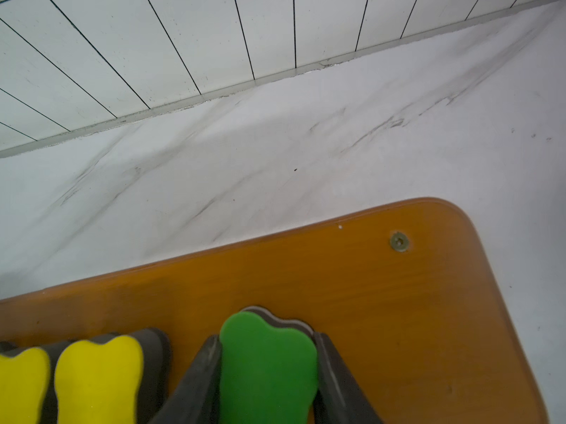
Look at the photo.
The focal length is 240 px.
> Quick check: how far is the green eraser seen at (267,366) from the spot at pixel (17,270), in cm? No need to be exact.
Approximately 38 cm
> Is distance camera to the green eraser seen at (267,366) smaller than 10 cm? (Y/N)
Y
> what depth is the spot at pixel (104,193) at
Measure in cm. No need to be exact.
Approximately 29 cm
